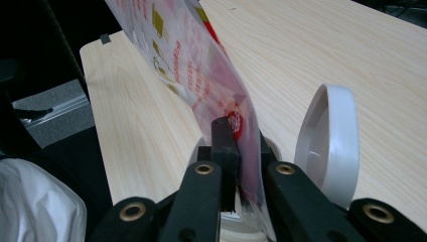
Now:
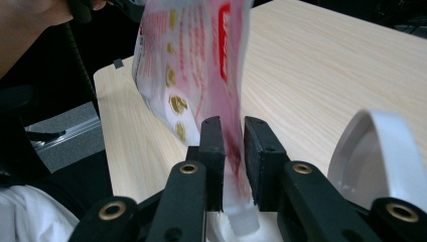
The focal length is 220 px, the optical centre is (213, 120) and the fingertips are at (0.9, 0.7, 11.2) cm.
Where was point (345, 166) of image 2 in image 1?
[312, 136]
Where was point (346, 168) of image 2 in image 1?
[313, 138]
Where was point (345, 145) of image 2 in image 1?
[311, 118]
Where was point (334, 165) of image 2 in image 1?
[303, 136]
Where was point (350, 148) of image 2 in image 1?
[315, 120]
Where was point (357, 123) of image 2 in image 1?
[319, 98]
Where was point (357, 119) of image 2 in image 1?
[319, 94]
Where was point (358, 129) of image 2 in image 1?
[320, 103]
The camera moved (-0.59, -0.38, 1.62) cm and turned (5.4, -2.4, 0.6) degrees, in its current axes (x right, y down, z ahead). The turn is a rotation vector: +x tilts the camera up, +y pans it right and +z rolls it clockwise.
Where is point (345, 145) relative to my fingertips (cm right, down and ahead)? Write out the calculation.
Same point in image 1: (311, 118)
Lens distortion: small
With the camera's turn undone = (311, 118) rotated by (-5.4, 2.4, -0.6) degrees = (323, 138)
Shift in x = 323 - 345 = -22 px
Pixels from centre = 323 - 213 = 110 px
Depth = (focal length * move right - pixels from centre * move ahead) / shift = (220 * (-0.59) - 110 * 1.62) / (-22) = (-129.8 - 178.2) / (-22) = -308 / (-22) = 14.0 cm
Right of the camera = (x - centre x) * depth / focal length = (345 - 213) * 14.0 / 220 = 8.4 cm
Down from the camera = (y - centre y) * depth / focal length = (145 - 120) * 14.0 / 220 = 1.6 cm
Offset = (right, down, depth) - fingertips = (8.4, 1.6, 14.0) - (0.9, 0.7, 11.2) = (7.5, 0.9, 2.8) cm
Would the fingertips close on that exact spot? no
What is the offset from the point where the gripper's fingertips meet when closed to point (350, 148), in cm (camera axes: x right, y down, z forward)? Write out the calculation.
Same point in image 1: (315, 120)
Lens distortion: small
With the camera's turn undone = (315, 120) rotated by (-5.4, 2.4, -0.6) degrees = (327, 140)
Shift in x = 327 - 350 = -23 px
Pixels from centre = 327 - 213 = 114 px
Depth = (focal length * move right - pixels from centre * move ahead) / shift = (220 * (-0.59) - 114 * 1.62) / (-23) = (-129.8 - 184.68) / (-23) = -314.48 / (-23) = 13.7 cm
Right of the camera ≈ 8.7 cm
Down from the camera ≈ 1.8 cm
Offset = (right, down, depth) - fingertips = (8.7, 1.8, 13.7) - (0.9, 0.7, 11.2) = (7.8, 1.1, 2.5) cm
Would the fingertips close on that exact spot? no
